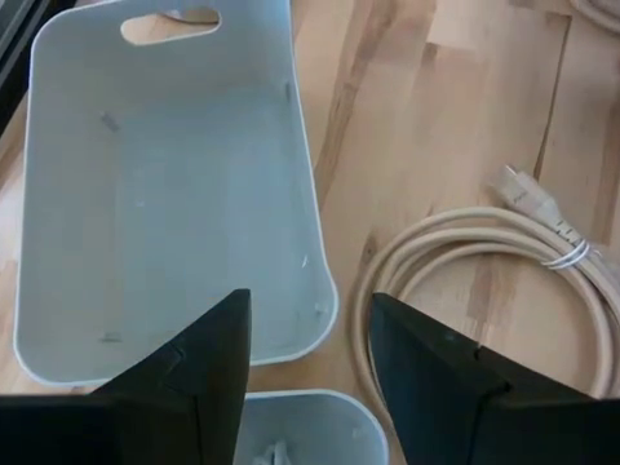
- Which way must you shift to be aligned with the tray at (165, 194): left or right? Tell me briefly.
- The tray at (165, 194)? left.
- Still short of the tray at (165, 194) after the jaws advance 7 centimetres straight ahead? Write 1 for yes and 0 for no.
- 1
